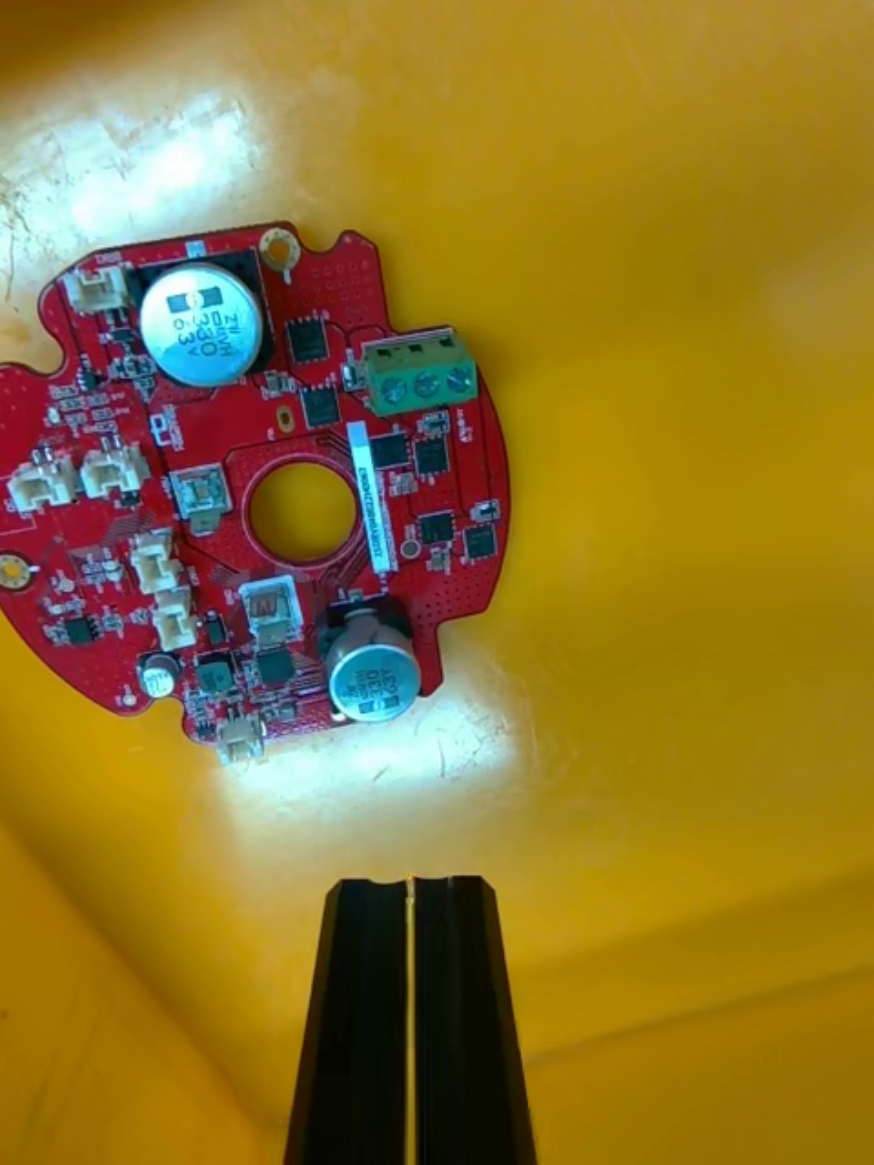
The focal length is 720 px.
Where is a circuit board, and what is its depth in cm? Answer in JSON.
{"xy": [255, 528], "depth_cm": 12.7}
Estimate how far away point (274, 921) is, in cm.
18.0
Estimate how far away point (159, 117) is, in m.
0.11
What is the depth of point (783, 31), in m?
0.10
